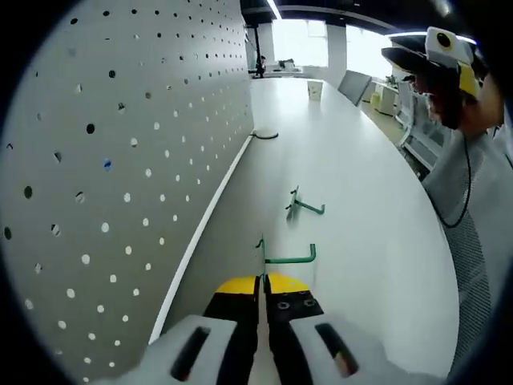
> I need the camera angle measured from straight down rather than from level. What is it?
47°
